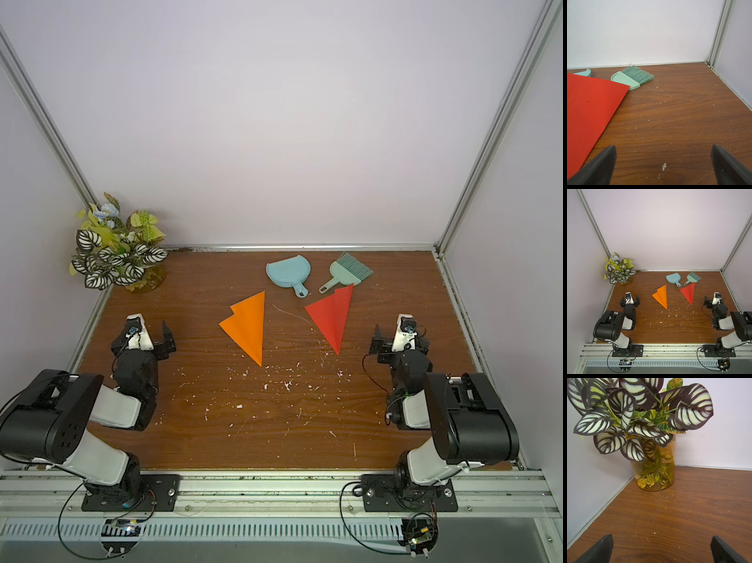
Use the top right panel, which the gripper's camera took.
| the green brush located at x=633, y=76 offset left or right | Left 97 mm. |
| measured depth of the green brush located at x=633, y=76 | 376 mm. |
